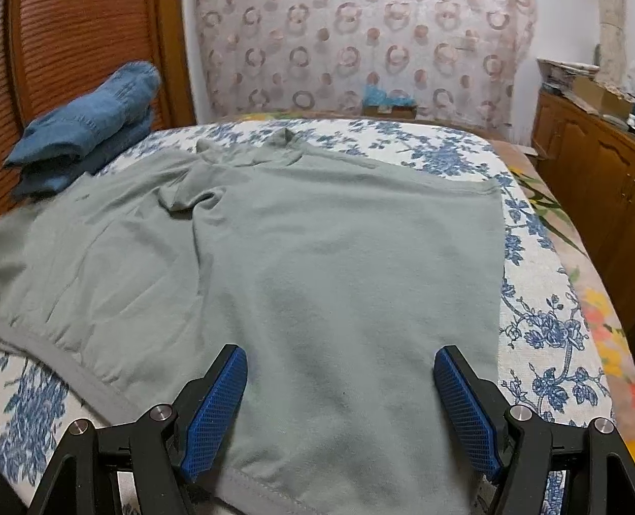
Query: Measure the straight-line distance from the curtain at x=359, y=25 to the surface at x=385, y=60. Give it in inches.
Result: 11.0 in
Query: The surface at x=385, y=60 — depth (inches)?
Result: 64.2 in
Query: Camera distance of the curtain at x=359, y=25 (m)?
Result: 1.533 m
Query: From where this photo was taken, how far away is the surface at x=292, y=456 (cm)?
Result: 8.8 cm
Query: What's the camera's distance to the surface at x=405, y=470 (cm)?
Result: 8.2 cm
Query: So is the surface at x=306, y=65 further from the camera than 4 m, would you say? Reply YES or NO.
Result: NO
